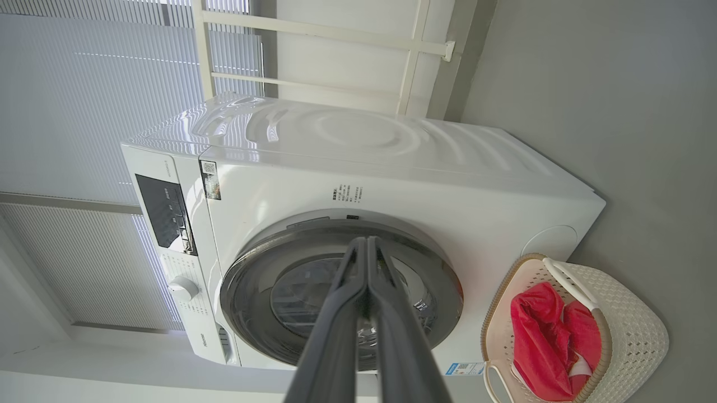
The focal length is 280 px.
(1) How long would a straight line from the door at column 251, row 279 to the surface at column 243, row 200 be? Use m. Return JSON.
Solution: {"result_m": 0.148}
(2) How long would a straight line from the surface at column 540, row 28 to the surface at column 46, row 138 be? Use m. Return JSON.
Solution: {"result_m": 2.347}
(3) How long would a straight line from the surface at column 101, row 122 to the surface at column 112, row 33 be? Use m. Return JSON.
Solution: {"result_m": 0.464}
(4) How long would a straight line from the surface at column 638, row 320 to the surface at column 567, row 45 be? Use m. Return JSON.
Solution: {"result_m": 0.640}
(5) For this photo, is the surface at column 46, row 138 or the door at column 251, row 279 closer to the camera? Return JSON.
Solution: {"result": "door at column 251, row 279"}
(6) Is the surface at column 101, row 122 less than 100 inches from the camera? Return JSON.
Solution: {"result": true}
